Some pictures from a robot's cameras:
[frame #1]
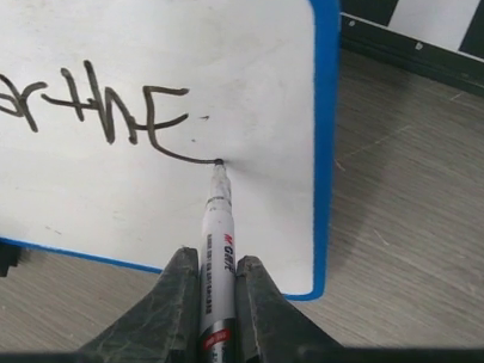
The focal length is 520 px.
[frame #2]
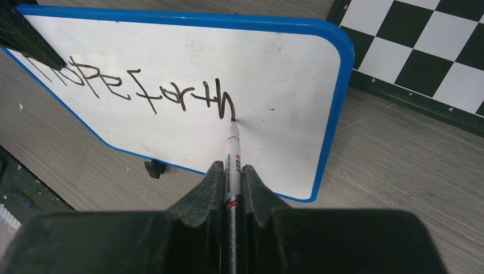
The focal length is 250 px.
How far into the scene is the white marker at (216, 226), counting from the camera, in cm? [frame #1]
15.1
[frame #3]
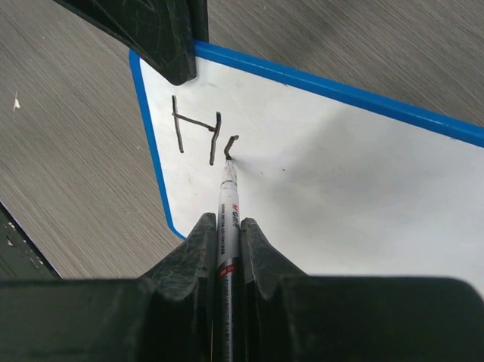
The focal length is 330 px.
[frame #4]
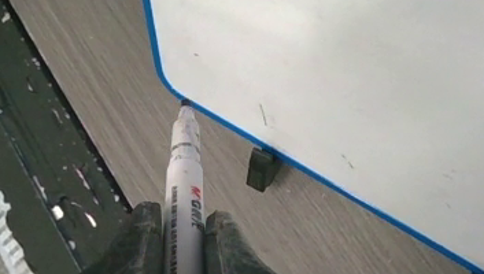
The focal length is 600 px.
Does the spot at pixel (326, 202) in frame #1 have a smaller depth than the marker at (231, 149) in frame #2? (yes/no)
No
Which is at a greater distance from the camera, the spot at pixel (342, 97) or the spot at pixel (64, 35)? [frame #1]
spot at pixel (342, 97)
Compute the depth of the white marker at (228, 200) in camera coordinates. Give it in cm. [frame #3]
15.2
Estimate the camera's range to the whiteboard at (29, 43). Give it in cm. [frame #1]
17.0
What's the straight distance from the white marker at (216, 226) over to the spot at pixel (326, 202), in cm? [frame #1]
6.8
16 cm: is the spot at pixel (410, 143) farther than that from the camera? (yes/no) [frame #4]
Yes
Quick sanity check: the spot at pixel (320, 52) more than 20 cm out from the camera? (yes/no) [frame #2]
No
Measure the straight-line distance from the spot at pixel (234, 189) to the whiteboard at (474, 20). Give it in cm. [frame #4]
21.9
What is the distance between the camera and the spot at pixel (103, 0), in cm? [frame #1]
14.8
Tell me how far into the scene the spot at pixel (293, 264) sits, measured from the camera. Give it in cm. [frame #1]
25.3
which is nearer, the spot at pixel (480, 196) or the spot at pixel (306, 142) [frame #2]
spot at pixel (306, 142)
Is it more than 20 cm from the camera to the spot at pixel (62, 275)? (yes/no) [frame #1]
Yes
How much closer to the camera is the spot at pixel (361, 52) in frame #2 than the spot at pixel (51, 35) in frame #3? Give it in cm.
12.1
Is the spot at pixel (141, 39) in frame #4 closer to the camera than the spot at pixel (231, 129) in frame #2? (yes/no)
No
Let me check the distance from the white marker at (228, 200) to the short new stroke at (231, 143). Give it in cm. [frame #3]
4.4
